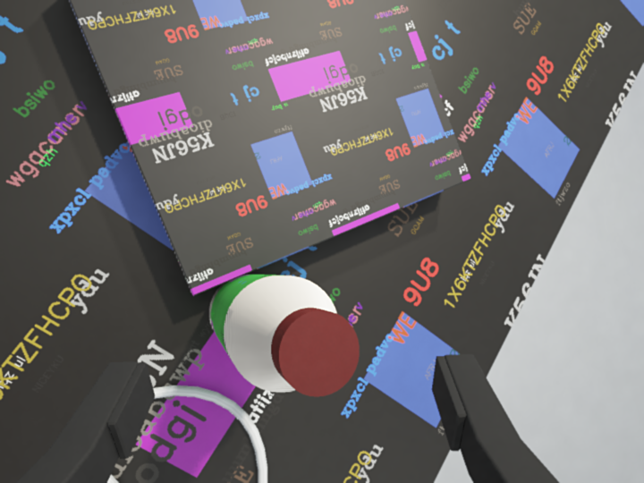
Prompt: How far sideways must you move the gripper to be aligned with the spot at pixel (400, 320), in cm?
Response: 7.5 cm right

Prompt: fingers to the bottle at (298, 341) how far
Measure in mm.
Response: 16 mm

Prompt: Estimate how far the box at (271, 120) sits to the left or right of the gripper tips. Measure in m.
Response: 0.022 m left

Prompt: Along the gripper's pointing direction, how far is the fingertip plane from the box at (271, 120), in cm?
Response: 18.6 cm

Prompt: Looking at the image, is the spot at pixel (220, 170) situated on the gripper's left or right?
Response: left

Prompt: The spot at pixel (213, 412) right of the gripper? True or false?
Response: false

